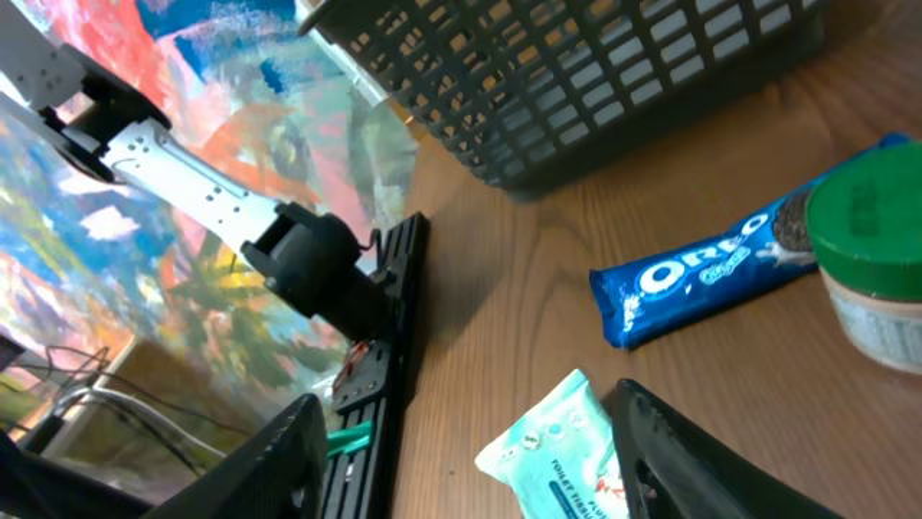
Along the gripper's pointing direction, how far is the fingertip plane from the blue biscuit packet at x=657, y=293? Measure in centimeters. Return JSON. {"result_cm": 19.0}
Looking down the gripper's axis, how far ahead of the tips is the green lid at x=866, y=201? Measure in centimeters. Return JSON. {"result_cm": 11.1}
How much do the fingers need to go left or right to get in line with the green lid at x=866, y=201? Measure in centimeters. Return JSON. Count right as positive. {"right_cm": 16.7}
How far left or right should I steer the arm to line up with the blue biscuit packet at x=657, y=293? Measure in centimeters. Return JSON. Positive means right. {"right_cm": 12.6}
